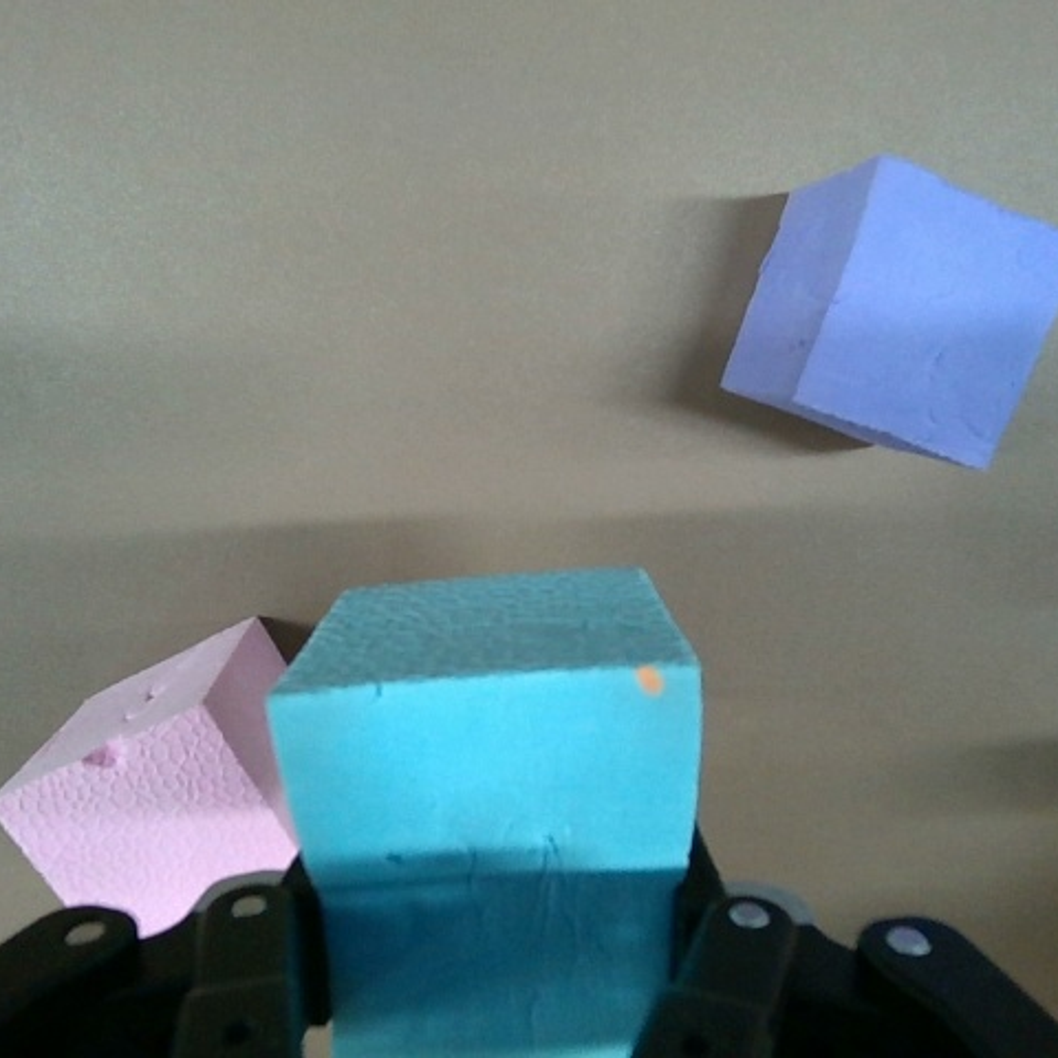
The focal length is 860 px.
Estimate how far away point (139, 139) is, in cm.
23.3
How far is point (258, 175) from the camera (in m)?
0.239
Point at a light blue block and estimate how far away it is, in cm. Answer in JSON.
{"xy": [486, 728], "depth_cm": 11.5}
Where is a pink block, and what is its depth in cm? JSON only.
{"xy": [155, 785], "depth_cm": 21.5}
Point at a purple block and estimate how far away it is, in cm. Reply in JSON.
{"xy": [904, 309], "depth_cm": 21.0}
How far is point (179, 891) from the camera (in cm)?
22.4
